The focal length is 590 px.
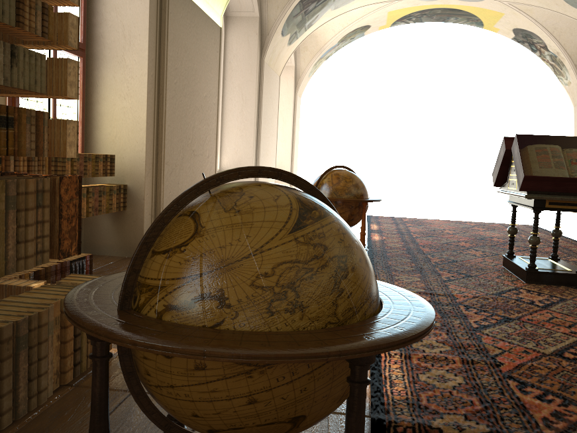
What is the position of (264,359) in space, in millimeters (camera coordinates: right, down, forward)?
(-61, 362, 1491)

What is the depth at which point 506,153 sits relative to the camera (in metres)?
8.44

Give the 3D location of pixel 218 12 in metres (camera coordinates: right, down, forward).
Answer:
(-1.33, -3.88, 11.20)

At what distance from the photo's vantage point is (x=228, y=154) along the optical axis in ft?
52.5

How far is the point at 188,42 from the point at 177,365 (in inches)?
334

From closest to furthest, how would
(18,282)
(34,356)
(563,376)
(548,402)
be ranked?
(34,356)
(548,402)
(563,376)
(18,282)

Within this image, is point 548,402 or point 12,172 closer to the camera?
point 548,402

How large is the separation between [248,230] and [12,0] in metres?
2.58

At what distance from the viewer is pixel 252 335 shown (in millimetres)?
1616

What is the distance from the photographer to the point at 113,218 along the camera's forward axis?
831 cm

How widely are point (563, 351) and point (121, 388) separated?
11.4 ft

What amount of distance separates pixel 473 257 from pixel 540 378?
18.9 feet

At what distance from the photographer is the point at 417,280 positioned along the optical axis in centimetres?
756

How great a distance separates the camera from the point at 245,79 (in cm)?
1578

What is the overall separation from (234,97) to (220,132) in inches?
39.1

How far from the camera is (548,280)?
766 cm

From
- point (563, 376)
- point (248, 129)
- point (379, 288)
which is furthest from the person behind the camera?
point (248, 129)

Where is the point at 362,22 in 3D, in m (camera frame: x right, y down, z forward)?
(2.82, -7.37, 22.35)

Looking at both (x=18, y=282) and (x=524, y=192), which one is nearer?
(x=18, y=282)

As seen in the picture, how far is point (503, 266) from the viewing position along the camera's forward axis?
894cm

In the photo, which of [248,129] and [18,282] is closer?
[18,282]

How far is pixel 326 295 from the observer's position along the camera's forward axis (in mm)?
1749

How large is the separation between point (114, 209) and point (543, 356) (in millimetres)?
5541
